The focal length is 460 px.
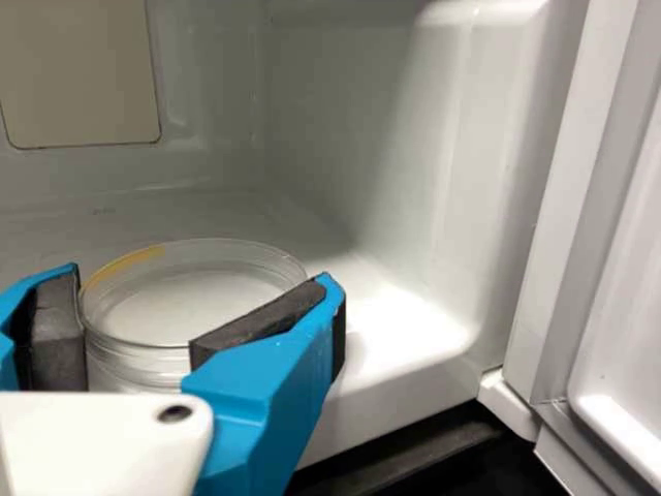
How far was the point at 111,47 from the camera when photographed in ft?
1.070

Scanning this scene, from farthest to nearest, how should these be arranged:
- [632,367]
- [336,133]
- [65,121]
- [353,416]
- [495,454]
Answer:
[65,121], [336,133], [495,454], [353,416], [632,367]

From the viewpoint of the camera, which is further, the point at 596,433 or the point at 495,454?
the point at 495,454

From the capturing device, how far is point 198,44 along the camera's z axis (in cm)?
34.4

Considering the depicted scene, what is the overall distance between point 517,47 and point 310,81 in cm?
17.0

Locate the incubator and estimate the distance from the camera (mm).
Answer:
[444, 155], 184 mm

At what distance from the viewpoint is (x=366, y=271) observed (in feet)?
0.855

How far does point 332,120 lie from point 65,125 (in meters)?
0.202

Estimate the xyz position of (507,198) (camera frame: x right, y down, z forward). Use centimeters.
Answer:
(6.3, -1.6, 16.2)

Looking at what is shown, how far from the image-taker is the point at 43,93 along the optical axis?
0.323 metres

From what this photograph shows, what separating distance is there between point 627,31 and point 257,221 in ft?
0.812

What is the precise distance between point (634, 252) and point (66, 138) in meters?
0.355

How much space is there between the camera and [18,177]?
0.337 meters

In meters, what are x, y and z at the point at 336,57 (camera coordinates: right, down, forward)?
(0.005, -0.103, 0.256)

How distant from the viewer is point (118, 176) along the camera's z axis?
1.198 ft

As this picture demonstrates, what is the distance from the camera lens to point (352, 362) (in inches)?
7.38

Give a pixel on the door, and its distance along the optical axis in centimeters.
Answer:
(609, 269), 13.6 centimeters

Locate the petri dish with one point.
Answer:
(191, 295)

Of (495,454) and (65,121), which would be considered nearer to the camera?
(495,454)

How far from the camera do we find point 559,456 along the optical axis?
0.588 ft
